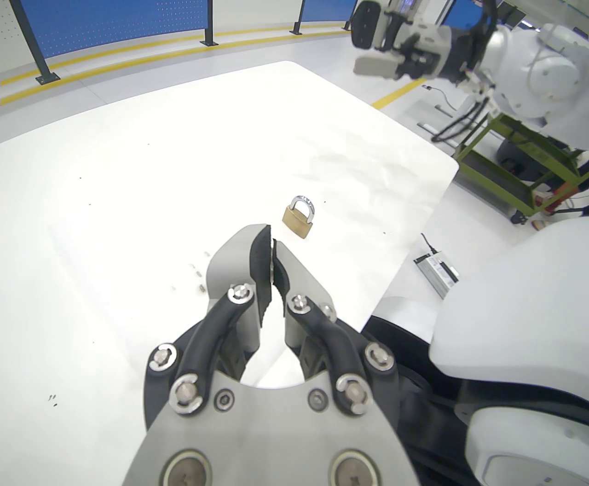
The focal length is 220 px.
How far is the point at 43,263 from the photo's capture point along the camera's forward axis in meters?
0.24

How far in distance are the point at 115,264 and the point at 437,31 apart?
479 millimetres

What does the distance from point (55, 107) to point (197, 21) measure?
1489mm

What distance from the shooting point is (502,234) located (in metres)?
1.47

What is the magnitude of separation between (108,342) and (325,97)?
2.301 feet

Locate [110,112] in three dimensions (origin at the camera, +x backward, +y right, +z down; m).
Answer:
(-0.392, -0.317, -0.252)

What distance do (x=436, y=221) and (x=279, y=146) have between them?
4.505ft

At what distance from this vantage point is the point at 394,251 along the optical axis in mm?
355

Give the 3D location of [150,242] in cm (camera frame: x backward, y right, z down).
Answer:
(-27.9, -16.5, -0.4)

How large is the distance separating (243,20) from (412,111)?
6.571ft

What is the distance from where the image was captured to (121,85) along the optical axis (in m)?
1.41

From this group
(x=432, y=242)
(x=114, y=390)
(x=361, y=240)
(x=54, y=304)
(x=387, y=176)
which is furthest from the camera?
(x=432, y=242)

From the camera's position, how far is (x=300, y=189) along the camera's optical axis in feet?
1.27

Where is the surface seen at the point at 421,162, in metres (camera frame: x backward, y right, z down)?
(-0.518, 0.345, -0.201)

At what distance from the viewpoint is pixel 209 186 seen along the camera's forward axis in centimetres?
34.7

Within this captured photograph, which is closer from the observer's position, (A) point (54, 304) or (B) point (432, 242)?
(A) point (54, 304)

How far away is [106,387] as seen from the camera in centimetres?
19.6

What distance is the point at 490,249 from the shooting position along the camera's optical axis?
135.6cm

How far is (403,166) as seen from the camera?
1.615 feet

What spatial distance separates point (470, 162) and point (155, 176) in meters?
2.23

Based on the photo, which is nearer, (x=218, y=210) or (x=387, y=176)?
(x=218, y=210)

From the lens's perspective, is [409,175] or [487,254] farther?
[487,254]

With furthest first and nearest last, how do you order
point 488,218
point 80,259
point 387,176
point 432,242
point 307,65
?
point 307,65 > point 488,218 > point 432,242 > point 387,176 > point 80,259
